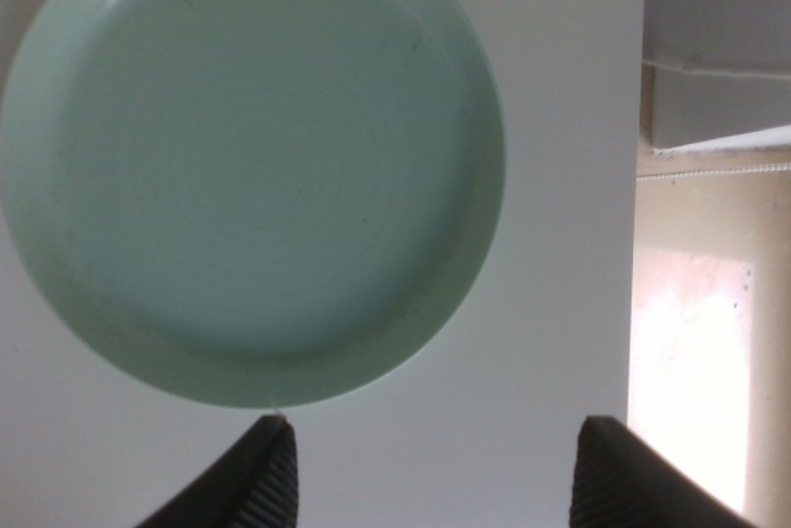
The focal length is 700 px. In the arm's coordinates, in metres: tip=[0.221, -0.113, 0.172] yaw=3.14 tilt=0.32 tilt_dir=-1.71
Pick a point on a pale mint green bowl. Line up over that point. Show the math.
Pale mint green bowl: pixel (253, 140)
Spot straight below the gripper: (401, 356)
Gap right in the picture ≈ -0.056 m
Gap up in the picture ≈ 0.083 m
Picture right, in the arm's axes = (cos(yaw), sin(yaw)) = (cos(3.14), sin(3.14)) = (-1.000, 0.002)
Picture up, in the arm's axes = (-sin(yaw), cos(yaw)) = (-0.002, -1.000)
Move = gap right × picture right + gap up × picture up = -0.056 × (-1.000, 0.002) + 0.083 × (-0.002, -1.000) = (0.056, -0.083) m
Target = tip + move = (0.221, -0.113) + (0.056, -0.083) = (0.277, -0.196) m
Length of the move = √(0.056² + (-0.083)²) = 0.100 m
Already lined up (within 0.02 m)? 0.100 ≥ 0.02, so no
